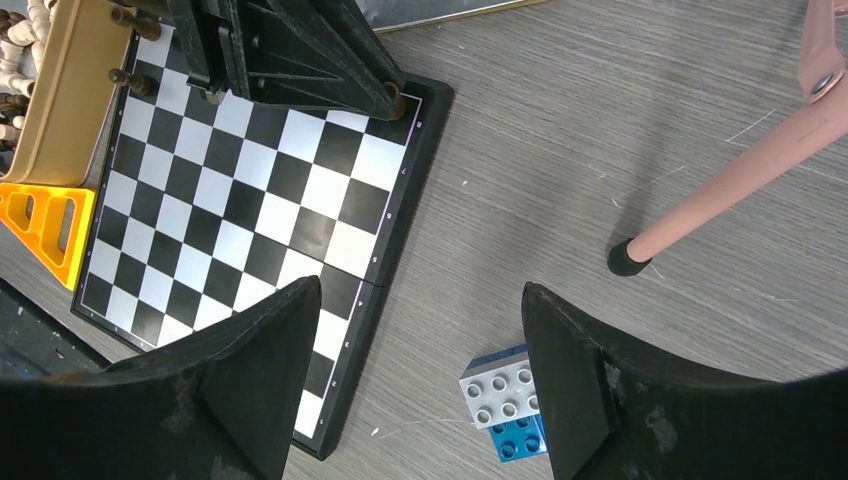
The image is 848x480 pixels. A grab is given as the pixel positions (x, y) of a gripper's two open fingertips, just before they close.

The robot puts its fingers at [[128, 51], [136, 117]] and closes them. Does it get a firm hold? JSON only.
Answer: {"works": true}

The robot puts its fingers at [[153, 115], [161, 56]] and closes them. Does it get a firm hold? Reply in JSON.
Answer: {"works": false, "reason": "misses"}

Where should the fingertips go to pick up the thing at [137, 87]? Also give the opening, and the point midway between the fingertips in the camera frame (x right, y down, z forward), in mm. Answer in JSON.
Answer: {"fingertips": [[134, 103], [136, 62]], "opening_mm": 32, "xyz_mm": [-239, -130, 351]}

